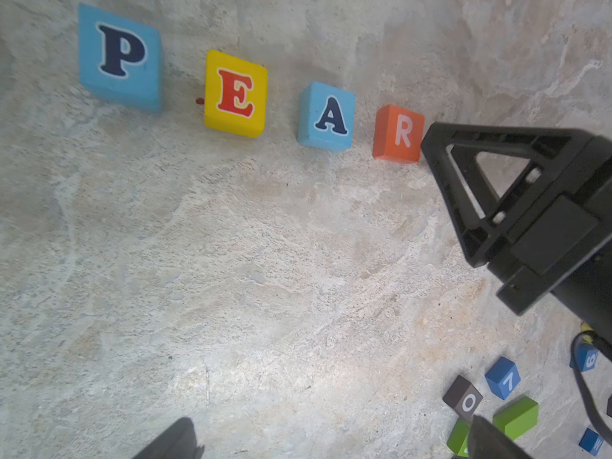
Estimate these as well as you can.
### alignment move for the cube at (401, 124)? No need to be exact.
0.04 m to the right, 0.08 m up

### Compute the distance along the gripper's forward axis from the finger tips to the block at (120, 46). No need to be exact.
0.08 m

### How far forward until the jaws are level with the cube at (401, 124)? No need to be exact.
0.14 m

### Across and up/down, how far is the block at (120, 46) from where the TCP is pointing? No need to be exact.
0.09 m to the left, 0.11 m up

